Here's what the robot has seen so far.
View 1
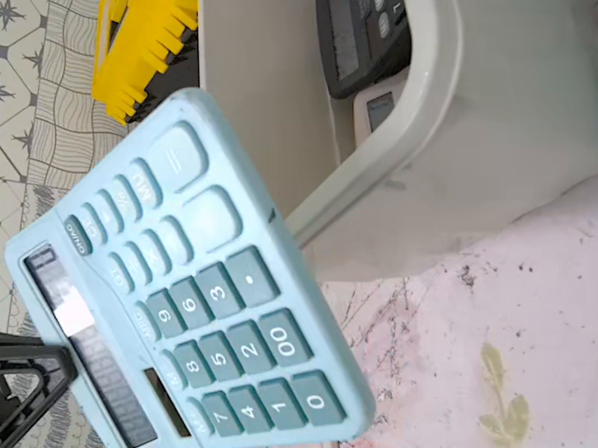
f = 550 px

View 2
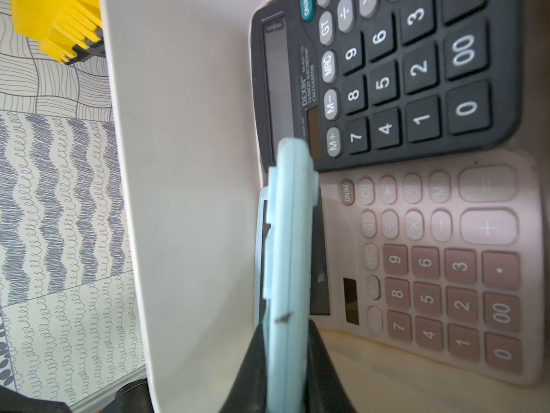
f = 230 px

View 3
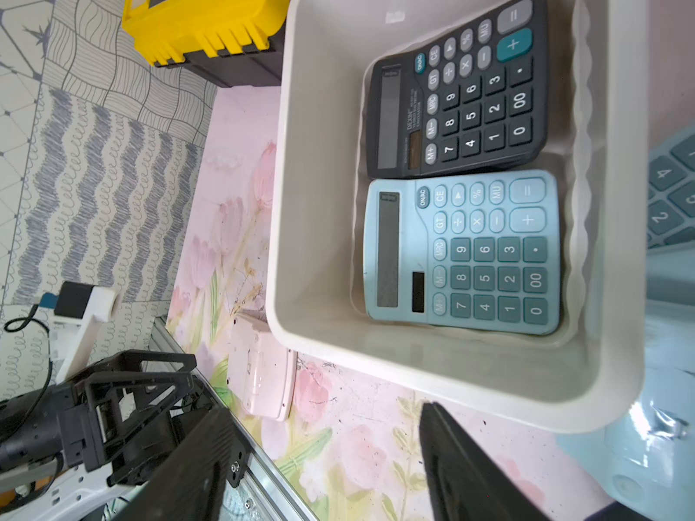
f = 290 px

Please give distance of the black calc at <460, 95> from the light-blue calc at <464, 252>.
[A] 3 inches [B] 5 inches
[B]

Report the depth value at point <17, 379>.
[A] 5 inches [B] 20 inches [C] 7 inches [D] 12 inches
[B]

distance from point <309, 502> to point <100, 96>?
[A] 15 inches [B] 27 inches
[B]

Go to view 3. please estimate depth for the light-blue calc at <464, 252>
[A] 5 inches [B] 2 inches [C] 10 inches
[C]

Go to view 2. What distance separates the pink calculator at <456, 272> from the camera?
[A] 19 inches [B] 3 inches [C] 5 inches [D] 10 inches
[C]

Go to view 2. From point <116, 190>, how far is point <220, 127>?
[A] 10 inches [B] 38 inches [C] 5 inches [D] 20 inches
[D]

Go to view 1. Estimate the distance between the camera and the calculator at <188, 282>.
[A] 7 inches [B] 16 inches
[A]

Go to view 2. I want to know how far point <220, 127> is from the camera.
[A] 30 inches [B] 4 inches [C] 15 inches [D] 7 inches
[D]

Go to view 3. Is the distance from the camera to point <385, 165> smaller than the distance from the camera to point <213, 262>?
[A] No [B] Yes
[B]

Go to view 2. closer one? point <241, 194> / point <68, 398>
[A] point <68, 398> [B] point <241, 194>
[B]

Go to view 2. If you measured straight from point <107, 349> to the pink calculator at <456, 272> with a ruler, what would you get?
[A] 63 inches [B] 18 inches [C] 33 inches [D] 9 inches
[C]

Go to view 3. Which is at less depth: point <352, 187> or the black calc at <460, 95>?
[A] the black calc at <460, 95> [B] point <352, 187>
[A]

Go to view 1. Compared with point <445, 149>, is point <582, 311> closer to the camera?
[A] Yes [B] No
[B]

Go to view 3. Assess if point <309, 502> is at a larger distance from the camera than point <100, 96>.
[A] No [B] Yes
[A]

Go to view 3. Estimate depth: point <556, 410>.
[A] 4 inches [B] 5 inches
[B]

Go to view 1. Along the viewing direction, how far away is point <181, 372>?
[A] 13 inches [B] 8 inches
[B]

